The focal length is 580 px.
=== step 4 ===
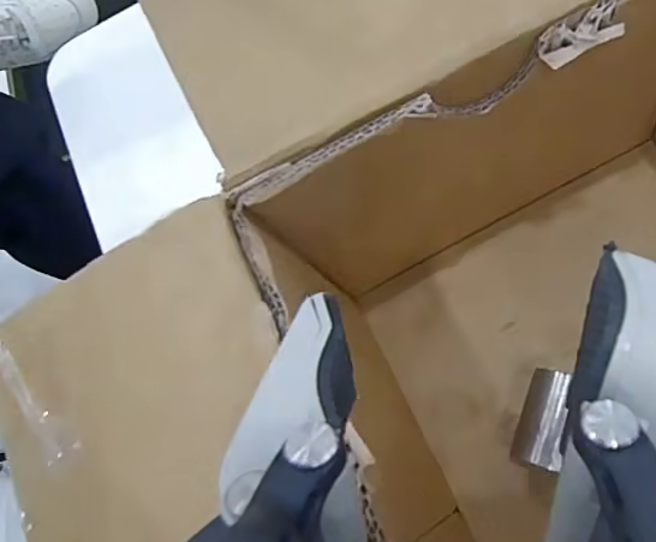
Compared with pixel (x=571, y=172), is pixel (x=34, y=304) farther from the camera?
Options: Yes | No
No
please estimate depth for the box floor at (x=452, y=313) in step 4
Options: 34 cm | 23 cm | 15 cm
34 cm
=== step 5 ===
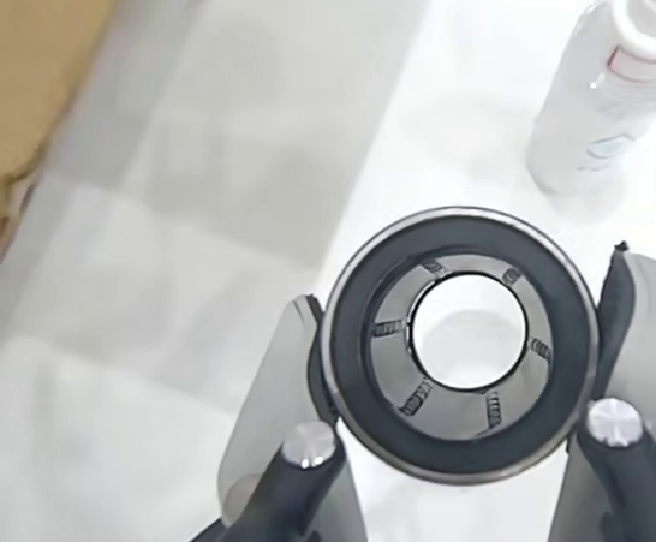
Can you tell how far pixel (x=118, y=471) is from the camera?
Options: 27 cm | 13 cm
27 cm
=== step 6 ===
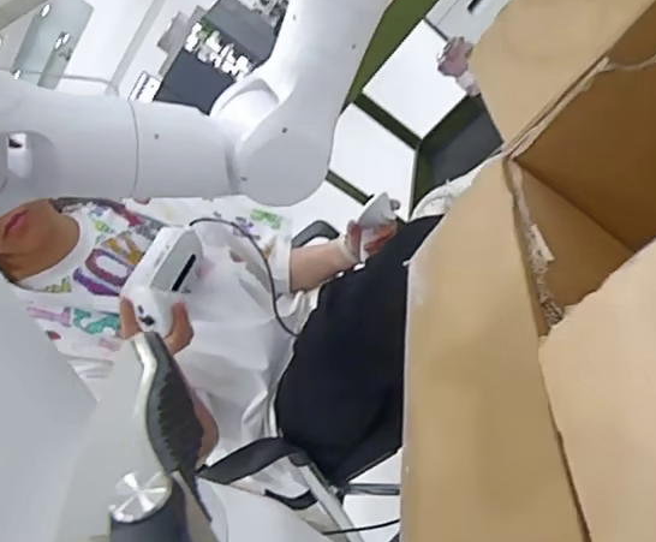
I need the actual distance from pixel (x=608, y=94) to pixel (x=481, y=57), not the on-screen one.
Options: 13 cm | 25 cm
13 cm
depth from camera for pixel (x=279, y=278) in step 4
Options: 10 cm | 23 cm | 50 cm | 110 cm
23 cm
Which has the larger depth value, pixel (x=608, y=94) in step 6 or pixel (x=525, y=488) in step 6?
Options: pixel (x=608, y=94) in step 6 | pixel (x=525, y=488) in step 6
pixel (x=608, y=94) in step 6
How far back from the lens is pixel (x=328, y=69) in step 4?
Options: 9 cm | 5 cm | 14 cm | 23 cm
23 cm
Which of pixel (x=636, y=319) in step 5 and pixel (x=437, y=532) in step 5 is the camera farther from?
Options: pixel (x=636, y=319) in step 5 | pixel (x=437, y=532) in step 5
pixel (x=437, y=532) in step 5
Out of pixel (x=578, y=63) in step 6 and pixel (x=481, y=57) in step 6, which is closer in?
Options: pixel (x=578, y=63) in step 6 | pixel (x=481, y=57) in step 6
pixel (x=578, y=63) in step 6
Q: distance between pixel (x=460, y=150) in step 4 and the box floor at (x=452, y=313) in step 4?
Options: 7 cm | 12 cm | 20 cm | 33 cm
12 cm
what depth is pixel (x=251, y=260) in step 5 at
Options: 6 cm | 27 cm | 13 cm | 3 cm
27 cm
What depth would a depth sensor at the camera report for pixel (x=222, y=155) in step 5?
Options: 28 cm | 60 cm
28 cm
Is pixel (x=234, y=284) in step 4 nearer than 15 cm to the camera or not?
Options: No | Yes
No
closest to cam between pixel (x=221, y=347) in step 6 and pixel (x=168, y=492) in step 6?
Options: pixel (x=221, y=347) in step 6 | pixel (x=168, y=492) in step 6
pixel (x=168, y=492) in step 6
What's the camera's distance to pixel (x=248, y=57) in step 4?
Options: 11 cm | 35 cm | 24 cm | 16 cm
24 cm
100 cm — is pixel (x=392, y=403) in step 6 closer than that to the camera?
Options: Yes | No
Yes
